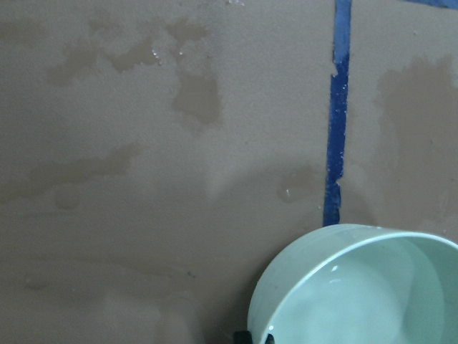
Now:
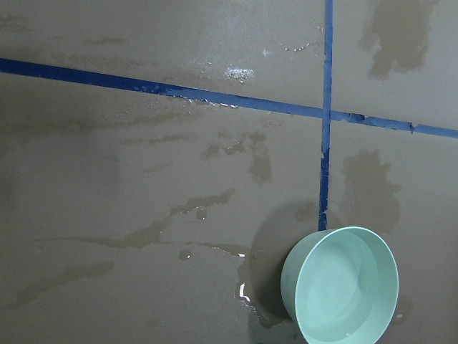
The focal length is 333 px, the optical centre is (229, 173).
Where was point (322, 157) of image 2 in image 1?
[333, 73]
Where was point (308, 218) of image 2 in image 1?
[303, 195]
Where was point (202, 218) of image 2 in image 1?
[70, 208]
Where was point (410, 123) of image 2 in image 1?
out of view
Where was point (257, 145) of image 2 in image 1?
[187, 50]
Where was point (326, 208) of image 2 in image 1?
[341, 176]
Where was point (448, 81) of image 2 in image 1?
out of view
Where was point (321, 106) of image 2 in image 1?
out of view
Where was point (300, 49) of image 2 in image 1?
out of view
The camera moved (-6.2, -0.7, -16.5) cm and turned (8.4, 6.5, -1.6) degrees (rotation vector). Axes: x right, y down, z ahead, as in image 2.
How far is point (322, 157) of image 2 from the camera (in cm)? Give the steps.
Same point in image 1: (333, 73)
Lens distortion: small
Corrected for the turn = (333, 73) rotated by (-8.4, -6.5, 1.6) degrees = (292, 129)
Shift in x = 292 - 322 = -30 px
Pixels from centre = 292 - 229 = 63 px
Depth = (focal length × move right - pixels from centre × move ahead) / shift = (333 × (-6.2) - 63 × (-16.5)) / (-30) = (-2064.6 - (-1039.5)) / (-30) = -1025.1 / (-30) = 34.2 cm
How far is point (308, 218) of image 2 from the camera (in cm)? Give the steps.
Same point in image 1: (303, 195)
Lens distortion: small
Corrected for the turn = (303, 195) rotated by (-8.4, -6.5, 1.6) degrees = (264, 246)
Shift in x = 264 - 308 = -44 px
Pixels from centre = 264 - 229 = 35 px
Depth = (focal length × move right - pixels from centre × move ahead) / shift = (333 × (-6.2) - 35 × (-16.5)) / (-44) = (-2064.6 - (-577.5)) / (-44) = -1487.1 / (-44) = 33.8 cm
